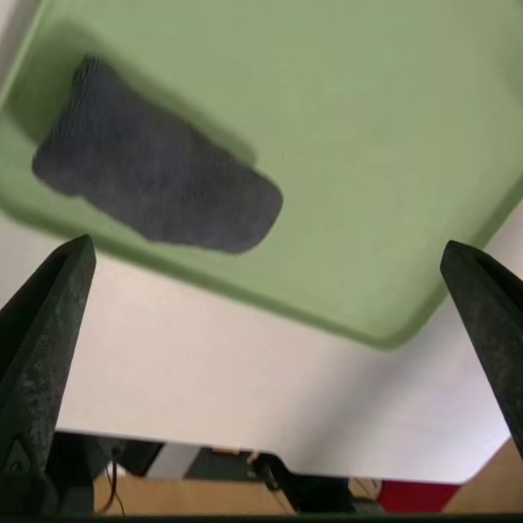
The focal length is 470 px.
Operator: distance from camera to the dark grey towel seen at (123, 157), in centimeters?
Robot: Close to 20.4 cm.
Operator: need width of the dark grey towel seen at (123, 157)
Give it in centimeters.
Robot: Probably around 5.8 cm.
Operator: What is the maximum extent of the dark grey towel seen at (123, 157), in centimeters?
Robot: Roughly 11.8 cm.
